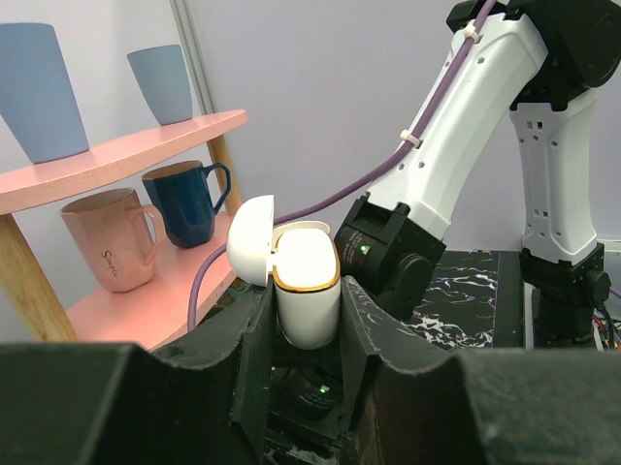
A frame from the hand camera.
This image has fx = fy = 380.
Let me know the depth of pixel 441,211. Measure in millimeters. Close to 304 millimeters.
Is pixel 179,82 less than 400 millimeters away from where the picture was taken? no
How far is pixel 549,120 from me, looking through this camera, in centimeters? Close to 35.7 centimeters.
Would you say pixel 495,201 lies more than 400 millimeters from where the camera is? yes
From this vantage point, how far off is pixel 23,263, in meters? 0.303 meters from the camera.
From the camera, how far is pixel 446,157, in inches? It's about 11.7 inches away.
